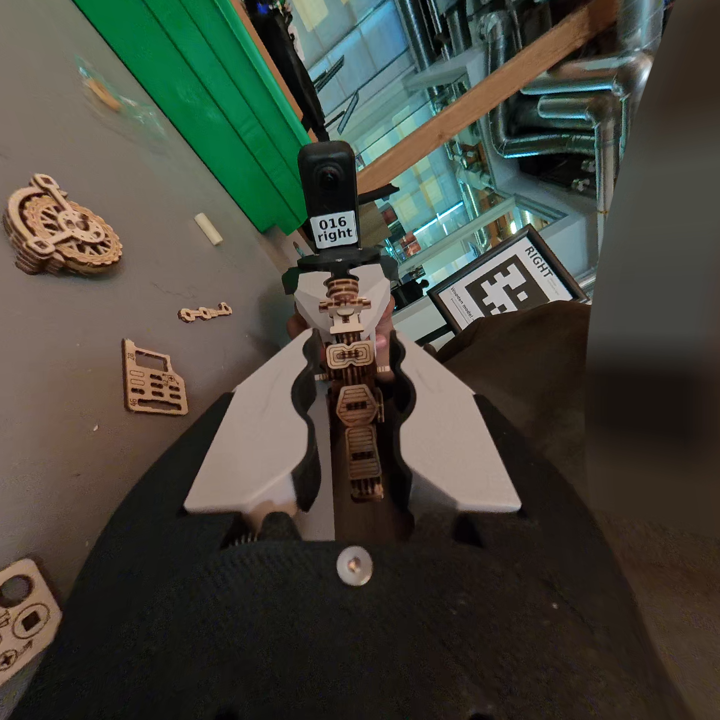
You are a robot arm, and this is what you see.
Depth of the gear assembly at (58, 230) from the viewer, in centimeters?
12.8 cm

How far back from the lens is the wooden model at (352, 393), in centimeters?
13.5 cm

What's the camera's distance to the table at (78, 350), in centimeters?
12.5 cm

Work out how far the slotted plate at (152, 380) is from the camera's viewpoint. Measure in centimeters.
14.6 cm

